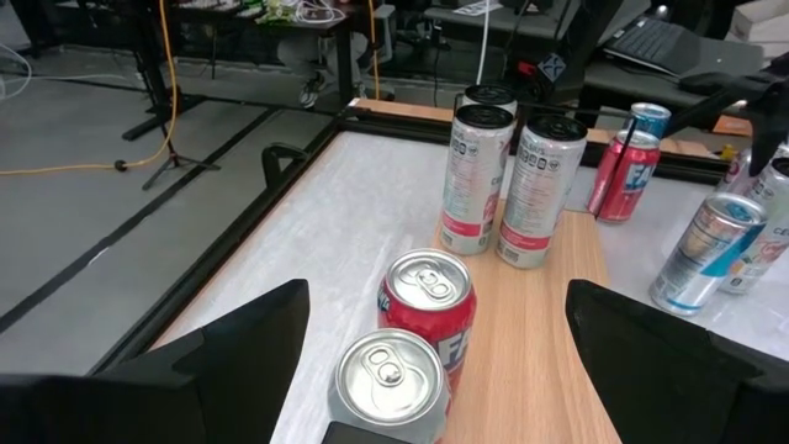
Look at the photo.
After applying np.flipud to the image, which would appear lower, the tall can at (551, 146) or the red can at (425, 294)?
The tall can.

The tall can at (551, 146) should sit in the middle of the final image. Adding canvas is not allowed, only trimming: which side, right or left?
Left.

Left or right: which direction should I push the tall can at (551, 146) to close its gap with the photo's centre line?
Left.

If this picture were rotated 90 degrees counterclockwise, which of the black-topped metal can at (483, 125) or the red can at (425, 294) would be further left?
The black-topped metal can.

